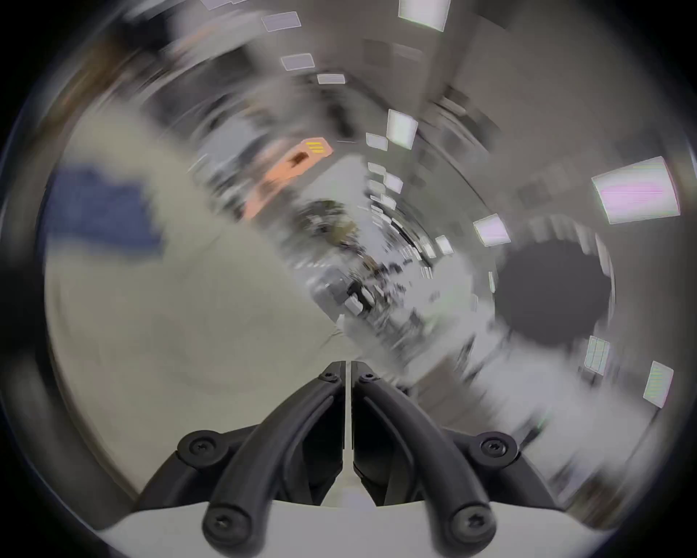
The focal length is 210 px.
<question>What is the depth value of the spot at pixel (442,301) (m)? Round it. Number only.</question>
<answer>3.79</answer>
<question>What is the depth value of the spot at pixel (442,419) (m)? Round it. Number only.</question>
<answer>0.70</answer>
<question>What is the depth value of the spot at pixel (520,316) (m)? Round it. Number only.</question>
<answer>0.95</answer>
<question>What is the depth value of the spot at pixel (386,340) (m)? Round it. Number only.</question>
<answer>4.07</answer>
